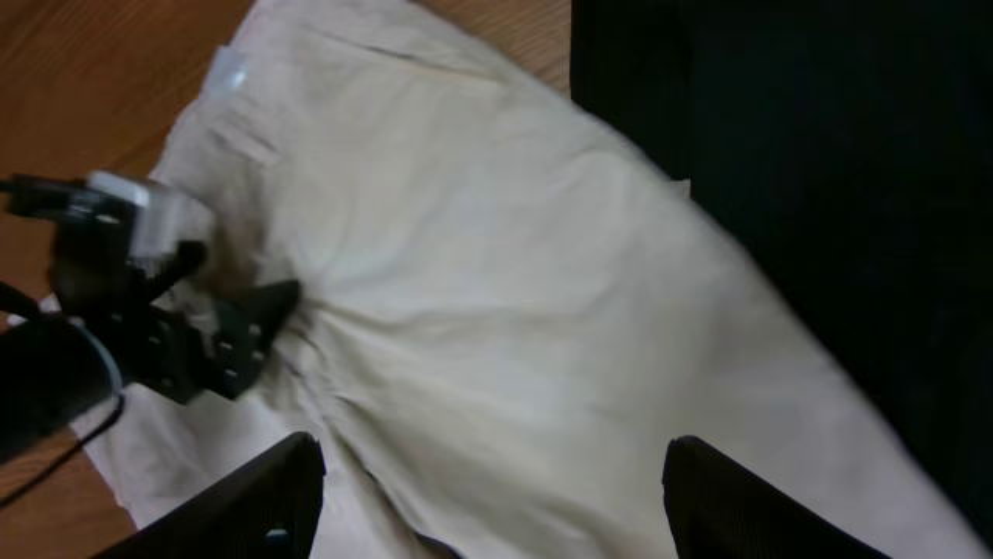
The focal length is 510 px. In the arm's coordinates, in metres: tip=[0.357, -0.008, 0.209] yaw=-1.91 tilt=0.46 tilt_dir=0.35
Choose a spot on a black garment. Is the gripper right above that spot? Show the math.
Black garment: pixel (809, 103)
Going straight down, the gripper lands at: (603, 309)
Gap right in the picture: about 0.098 m
Gap up in the picture: about 0.108 m
Picture right, in the arm's axes = (cos(yaw), sin(yaw)) = (cos(-1.91), sin(-1.91)) = (-0.333, -0.943)
Picture up, in the arm's axes = (-sin(yaw), cos(yaw)) = (0.943, -0.333)
Move = gap right * picture right + gap up * picture up = 0.098 * (-0.333, -0.943) + 0.108 * (0.943, -0.333) = (0.069, -0.128) m
Goal = tip + move = (0.357, -0.008) + (0.069, -0.128) = (0.426, -0.136) m
Distance to move = sqrt(0.069^2 + (-0.128)^2) = 0.145 m
Lined up (within 0.02 m)? 0.145 >= 0.02, so no
